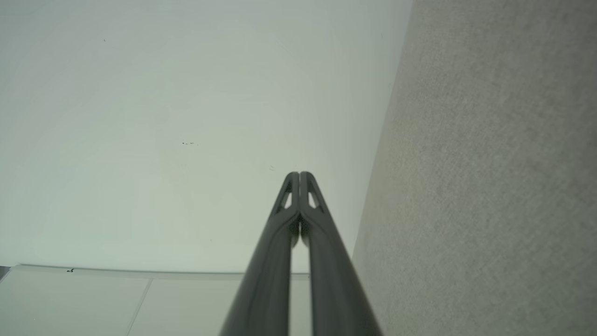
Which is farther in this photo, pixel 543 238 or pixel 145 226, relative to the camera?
pixel 145 226

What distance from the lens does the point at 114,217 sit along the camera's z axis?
748 millimetres

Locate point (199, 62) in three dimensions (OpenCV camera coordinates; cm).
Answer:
(-23.6, -24.8, 53.3)

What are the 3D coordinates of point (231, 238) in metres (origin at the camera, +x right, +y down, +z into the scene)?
(-0.240, 0.257, 0.806)

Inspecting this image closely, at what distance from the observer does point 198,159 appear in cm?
65.4

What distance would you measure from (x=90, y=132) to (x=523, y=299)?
0.88 m

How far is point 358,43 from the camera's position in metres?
0.52

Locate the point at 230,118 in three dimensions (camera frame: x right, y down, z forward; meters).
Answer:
(-0.183, -0.129, 0.608)

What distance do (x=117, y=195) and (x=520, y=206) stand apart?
91.6 cm

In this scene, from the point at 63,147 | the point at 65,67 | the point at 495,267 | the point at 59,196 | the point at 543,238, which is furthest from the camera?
the point at 59,196

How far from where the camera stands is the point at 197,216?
75.5 cm

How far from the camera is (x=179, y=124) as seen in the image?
1.992ft

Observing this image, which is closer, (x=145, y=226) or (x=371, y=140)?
(x=371, y=140)

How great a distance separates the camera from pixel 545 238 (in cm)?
11.8

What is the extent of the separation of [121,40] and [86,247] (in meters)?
0.78

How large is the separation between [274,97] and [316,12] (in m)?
0.21

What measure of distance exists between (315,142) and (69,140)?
2.299ft

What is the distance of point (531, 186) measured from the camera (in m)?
0.12

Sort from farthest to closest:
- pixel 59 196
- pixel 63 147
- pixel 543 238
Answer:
1. pixel 59 196
2. pixel 63 147
3. pixel 543 238

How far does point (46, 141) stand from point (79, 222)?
306mm

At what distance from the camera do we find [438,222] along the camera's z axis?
215mm

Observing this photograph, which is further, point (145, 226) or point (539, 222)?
point (145, 226)

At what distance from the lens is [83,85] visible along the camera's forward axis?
0.54m
